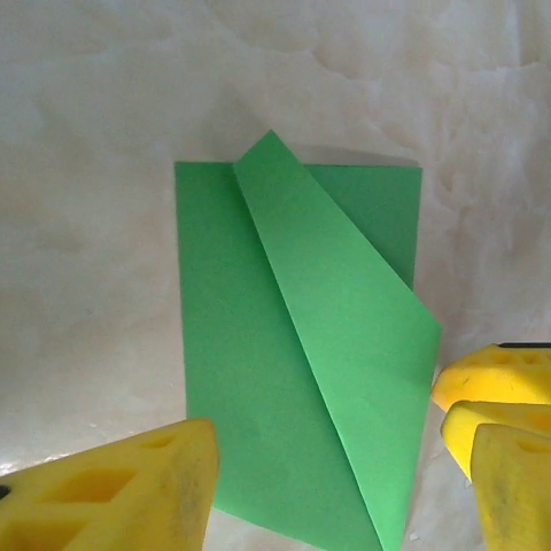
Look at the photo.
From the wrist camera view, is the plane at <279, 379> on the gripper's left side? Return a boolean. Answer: true
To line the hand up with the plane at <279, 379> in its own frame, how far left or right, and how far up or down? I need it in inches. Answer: 0.9 inches left, 0.9 inches down
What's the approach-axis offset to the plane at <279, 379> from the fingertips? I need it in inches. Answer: 2.0 inches
